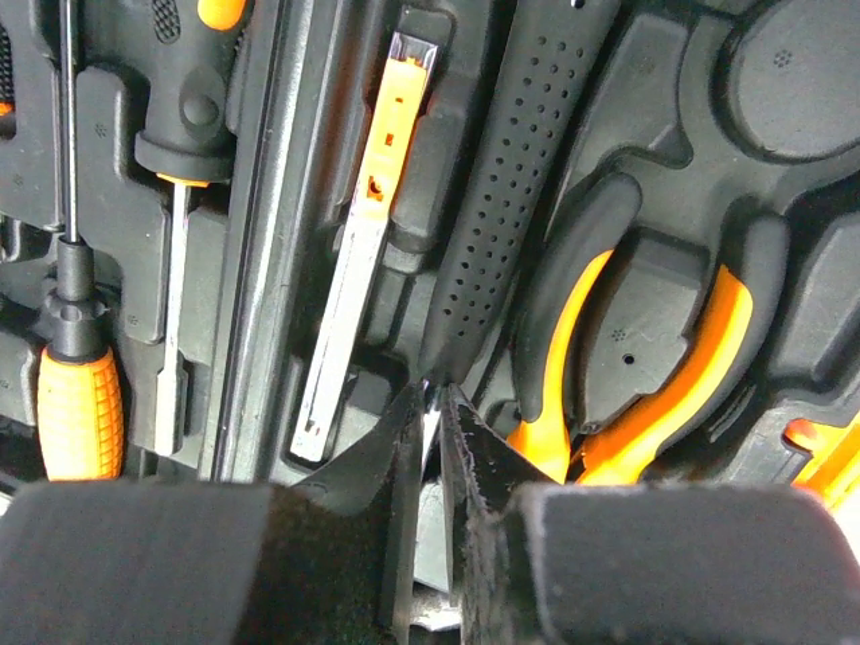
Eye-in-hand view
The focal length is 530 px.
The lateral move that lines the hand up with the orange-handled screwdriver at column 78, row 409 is 12.5cm left.
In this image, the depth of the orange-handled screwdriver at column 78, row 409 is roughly 18.3cm.
